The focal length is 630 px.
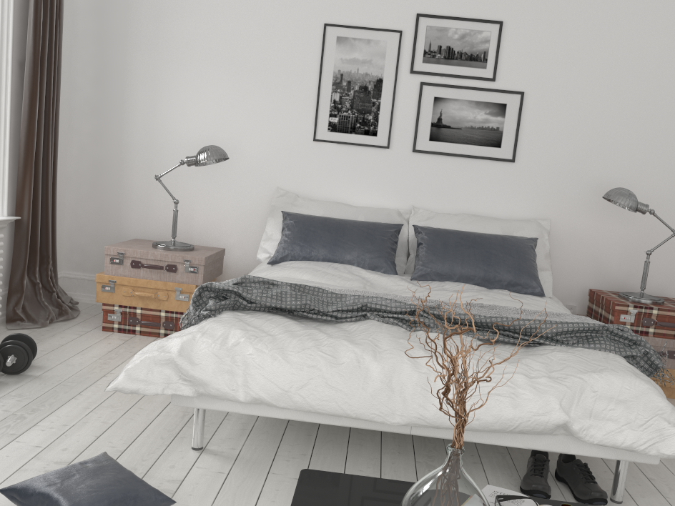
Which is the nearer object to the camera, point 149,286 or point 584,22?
point 149,286

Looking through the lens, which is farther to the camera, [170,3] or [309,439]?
[170,3]

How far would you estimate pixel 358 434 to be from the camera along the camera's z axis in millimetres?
2857

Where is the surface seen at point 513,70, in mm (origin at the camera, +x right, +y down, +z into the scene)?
(1221, -1265, 4391)

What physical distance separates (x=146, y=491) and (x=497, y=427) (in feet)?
3.99

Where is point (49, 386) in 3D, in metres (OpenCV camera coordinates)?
(-1.39, 0.64, 3.07)

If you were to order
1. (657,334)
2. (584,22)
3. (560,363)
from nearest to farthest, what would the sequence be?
(560,363)
(657,334)
(584,22)

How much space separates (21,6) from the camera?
3945 millimetres

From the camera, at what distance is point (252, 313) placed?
108 inches

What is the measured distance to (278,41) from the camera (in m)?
4.49

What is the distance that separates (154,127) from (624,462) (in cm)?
370

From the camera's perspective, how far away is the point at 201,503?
2156 mm

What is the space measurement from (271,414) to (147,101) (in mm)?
2987

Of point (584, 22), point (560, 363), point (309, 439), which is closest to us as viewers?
point (560, 363)

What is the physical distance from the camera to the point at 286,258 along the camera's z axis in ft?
13.0

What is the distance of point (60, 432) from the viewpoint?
2592 millimetres

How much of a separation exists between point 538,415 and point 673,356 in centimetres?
208

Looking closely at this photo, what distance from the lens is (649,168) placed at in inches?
173

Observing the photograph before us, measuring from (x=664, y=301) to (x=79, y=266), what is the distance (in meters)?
4.12

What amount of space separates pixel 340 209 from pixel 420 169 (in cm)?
67

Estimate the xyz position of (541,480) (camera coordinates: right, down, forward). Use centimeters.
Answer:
(78, 87, 240)

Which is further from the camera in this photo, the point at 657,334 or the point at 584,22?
the point at 584,22

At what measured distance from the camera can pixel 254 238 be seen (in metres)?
4.66
